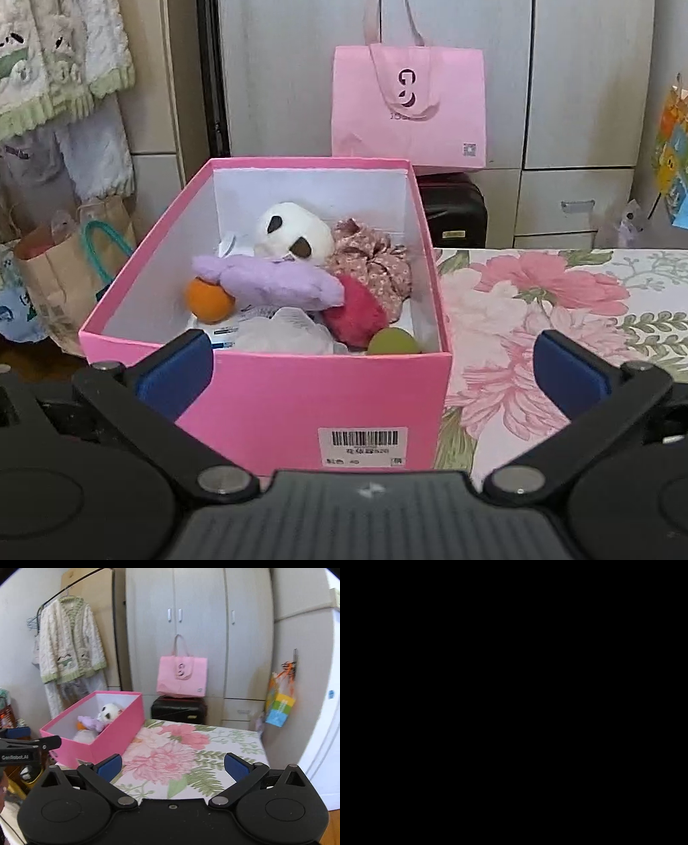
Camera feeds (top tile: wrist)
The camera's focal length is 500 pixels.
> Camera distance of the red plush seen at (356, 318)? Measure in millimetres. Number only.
380
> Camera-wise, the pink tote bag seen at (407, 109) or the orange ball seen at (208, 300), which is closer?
orange ball
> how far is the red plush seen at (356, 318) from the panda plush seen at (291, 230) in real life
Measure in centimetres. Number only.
11.6
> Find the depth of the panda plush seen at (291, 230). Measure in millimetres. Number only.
451
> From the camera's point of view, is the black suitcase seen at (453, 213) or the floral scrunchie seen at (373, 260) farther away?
black suitcase
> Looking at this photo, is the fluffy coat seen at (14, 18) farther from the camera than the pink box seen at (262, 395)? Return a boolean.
true
